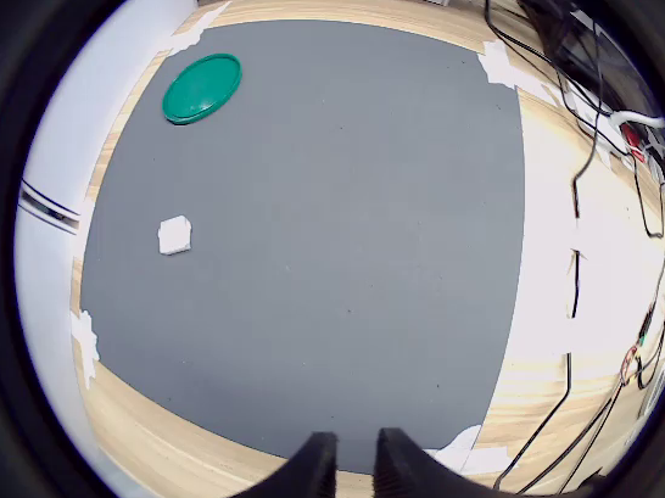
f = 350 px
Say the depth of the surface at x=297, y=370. 21.8 cm.
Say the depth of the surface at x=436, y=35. 26.3 cm.
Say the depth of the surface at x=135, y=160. 25.3 cm.
